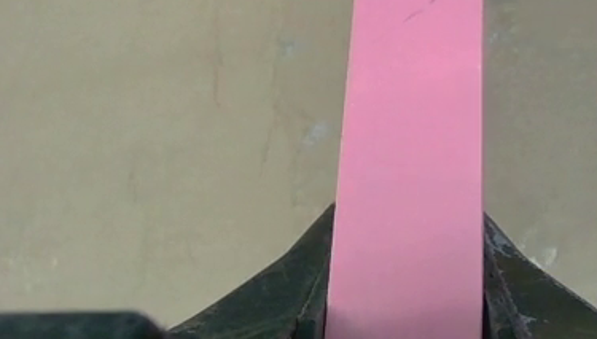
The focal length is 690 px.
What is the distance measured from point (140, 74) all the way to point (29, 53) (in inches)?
3.46

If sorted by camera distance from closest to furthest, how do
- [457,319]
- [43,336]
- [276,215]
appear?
[43,336], [457,319], [276,215]

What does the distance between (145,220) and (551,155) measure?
26.2cm

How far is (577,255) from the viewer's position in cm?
40.1

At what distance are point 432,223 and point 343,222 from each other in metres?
0.012

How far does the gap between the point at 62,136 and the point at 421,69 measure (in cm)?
43.9

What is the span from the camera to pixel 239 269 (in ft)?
1.460

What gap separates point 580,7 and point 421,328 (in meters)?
0.420

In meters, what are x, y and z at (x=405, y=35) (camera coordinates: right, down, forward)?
(0.016, -0.020, 0.099)

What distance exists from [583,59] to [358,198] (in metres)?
0.394

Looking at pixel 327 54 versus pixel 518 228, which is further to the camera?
pixel 327 54

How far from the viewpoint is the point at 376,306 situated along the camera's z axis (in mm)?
93

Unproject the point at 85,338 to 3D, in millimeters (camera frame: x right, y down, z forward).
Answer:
(-10, 8, 38)

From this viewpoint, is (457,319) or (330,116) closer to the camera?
(457,319)

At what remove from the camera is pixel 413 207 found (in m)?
0.095

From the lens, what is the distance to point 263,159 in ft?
1.523

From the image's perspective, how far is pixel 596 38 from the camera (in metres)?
0.438

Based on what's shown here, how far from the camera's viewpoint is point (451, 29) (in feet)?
0.324

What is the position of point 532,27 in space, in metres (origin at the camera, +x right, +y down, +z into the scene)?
(0.160, -0.097, 0.451)

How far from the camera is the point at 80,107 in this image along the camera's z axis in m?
0.505

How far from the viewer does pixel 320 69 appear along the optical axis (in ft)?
1.560

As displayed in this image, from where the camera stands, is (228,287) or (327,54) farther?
(327,54)

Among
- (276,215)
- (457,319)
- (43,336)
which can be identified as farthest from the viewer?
(276,215)
